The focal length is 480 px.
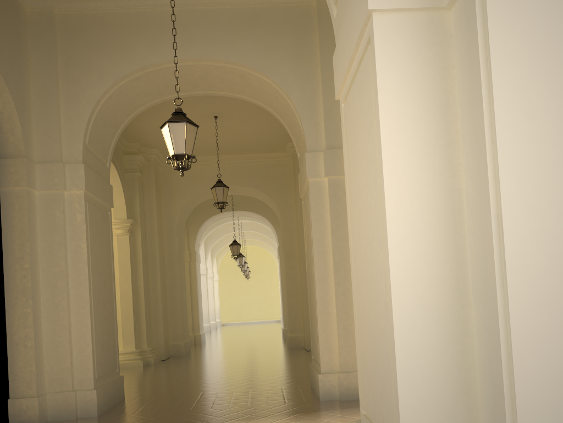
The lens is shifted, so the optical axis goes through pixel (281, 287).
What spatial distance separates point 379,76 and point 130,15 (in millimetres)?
6193

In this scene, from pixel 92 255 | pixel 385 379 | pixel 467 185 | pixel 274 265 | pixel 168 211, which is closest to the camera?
pixel 467 185

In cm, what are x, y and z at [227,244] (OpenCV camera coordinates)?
(-377, -311, 3390)

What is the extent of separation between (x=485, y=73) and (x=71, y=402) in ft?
23.1

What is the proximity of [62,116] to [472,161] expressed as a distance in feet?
22.4

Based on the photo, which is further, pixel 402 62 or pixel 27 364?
pixel 27 364

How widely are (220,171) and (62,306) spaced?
986 centimetres

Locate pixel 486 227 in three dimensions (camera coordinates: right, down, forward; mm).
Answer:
(1285, -379, 3013)

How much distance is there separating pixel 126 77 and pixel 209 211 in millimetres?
12926

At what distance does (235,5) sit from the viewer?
7828 mm

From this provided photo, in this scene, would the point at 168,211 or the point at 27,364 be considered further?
the point at 168,211

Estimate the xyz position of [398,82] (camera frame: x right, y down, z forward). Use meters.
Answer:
(0.81, -1.41, 3.32)

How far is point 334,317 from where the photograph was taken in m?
7.77

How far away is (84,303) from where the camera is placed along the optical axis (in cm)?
761

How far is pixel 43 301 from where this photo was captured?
24.6ft

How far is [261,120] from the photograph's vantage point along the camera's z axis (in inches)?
519

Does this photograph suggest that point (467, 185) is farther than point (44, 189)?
No

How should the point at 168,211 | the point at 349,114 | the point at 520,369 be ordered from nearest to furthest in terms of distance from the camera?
the point at 520,369
the point at 349,114
the point at 168,211

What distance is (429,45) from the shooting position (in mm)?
3333

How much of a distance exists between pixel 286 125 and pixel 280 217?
7.76 metres

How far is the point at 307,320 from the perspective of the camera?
15.3 m

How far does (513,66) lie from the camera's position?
116 inches

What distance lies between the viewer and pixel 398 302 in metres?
3.27
